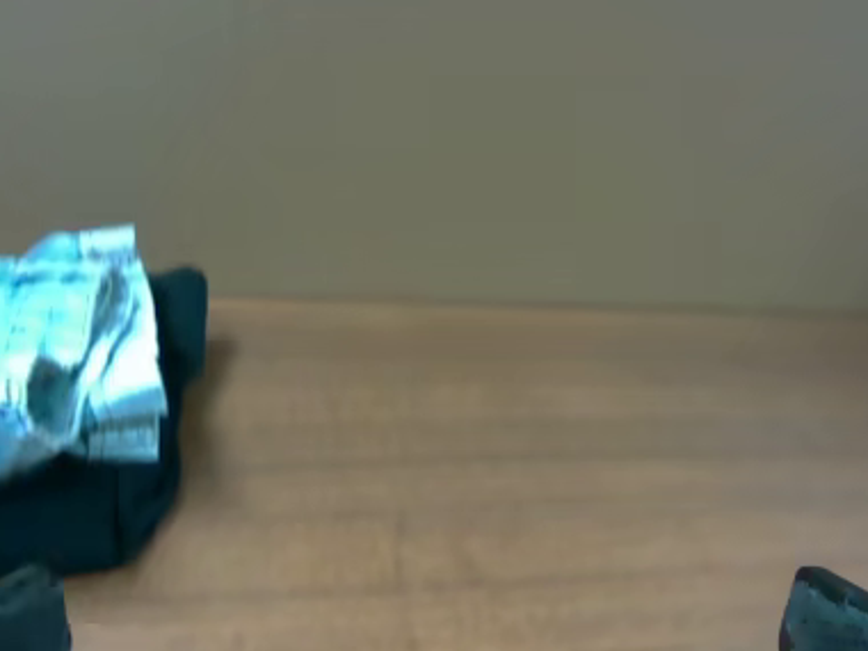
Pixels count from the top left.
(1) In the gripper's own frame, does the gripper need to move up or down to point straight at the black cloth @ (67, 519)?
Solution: down
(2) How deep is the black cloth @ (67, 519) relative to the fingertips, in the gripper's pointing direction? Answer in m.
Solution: 0.188 meters
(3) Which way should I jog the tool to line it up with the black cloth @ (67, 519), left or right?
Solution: left
